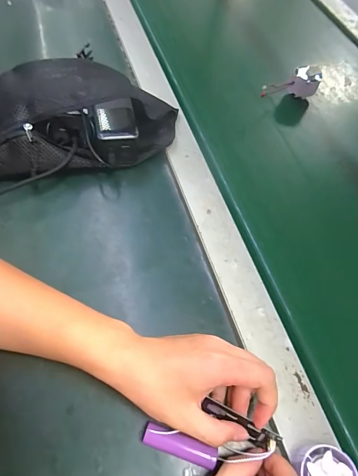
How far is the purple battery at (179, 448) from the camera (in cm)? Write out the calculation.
Opposite edges: (144, 430), (217, 460)
Real span ~ 7.0 cm
Span in pixels = sqrt((217 - 144)**2 + (460 - 430)**2) = 79 px
Focal length ~ 340 px
Depth = focal length * real span / span in pixels = 340 * 7.0 / 79 = 30.1 cm
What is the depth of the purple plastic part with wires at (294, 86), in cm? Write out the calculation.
Opposite edges: (262, 86), (317, 89)
Real span ~ 9.2 cm
Span in pixels = sqrt((317 - 262)**2 + (89 - 86)**2) = 55 px
Depth = focal length * real span / span in pixels = 340 * 9.2 / 55 = 56.9 cm
